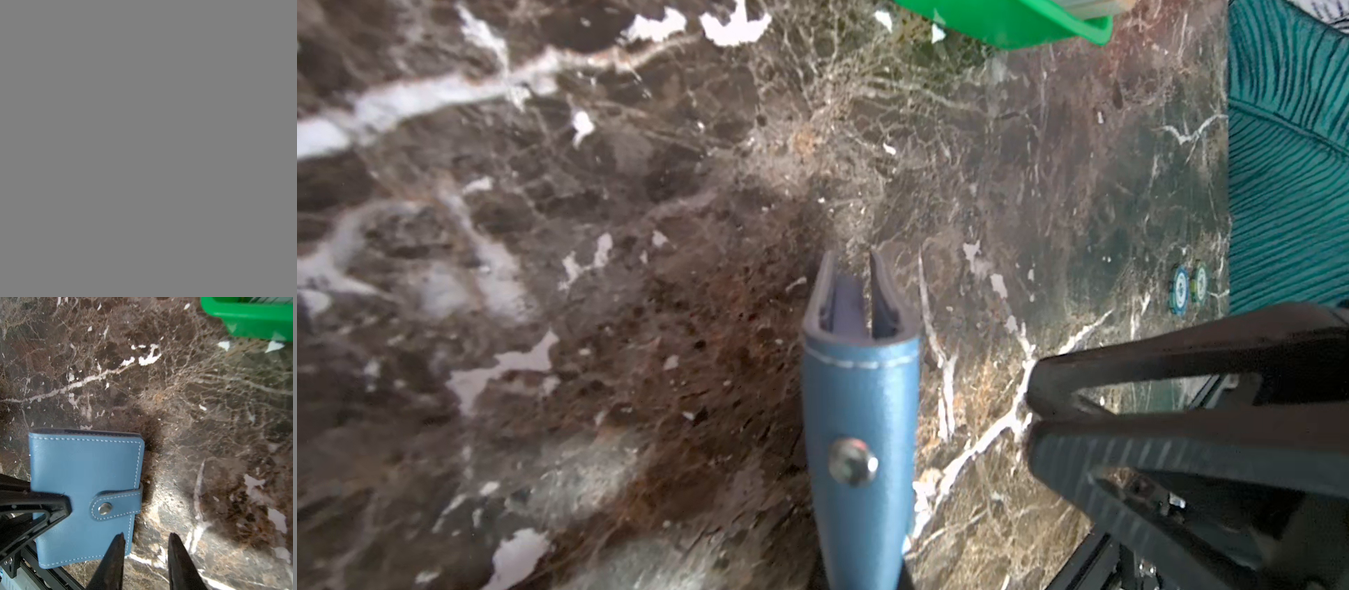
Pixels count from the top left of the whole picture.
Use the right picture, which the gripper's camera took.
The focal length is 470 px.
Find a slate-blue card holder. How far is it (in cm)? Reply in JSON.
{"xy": [857, 420], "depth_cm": 6.2}
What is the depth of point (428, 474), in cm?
8.7
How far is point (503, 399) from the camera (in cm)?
9.4
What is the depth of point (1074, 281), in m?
0.259
